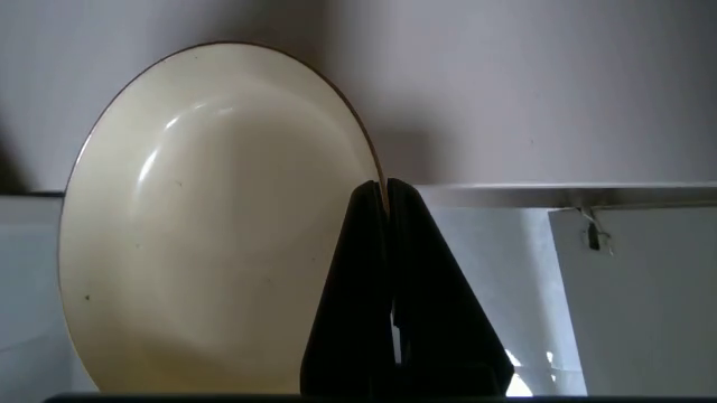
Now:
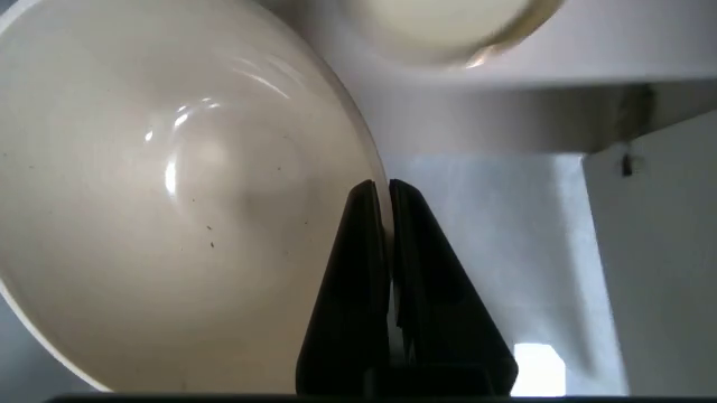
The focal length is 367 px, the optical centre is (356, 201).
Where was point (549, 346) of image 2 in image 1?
out of view
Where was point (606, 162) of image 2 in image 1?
[572, 227]
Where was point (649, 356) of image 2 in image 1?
out of view
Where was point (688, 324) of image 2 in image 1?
out of view
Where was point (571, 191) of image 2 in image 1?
[542, 239]
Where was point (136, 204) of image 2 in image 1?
out of view
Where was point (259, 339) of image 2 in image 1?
out of view
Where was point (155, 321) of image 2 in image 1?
out of view
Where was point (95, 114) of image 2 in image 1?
out of view
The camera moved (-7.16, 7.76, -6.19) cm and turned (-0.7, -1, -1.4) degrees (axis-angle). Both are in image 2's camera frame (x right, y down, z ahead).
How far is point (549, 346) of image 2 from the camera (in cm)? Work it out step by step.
Match in image 1: out of view, so can't triangulate
Estimated depth ~ 62.8 cm
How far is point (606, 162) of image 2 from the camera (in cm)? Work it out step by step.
Match in image 1: (572, 227)
Lens distortion: small
Corrected for the turn = (572, 227) rotated by (0.7, 1, 1.4) degrees = (580, 228)
Disparity in y = 228 - 162 = 66 px
Pixels from centre = 228 - 201 = 27 px
Depth = (focal length * move down - pixels from centre * move ahead) / disparity = (367 * 7.76 - 27 * (-6.19)) / 66 = (2847.92 - (-167.13)) / 66 = 3015.05 / 66 = 45.7 cm
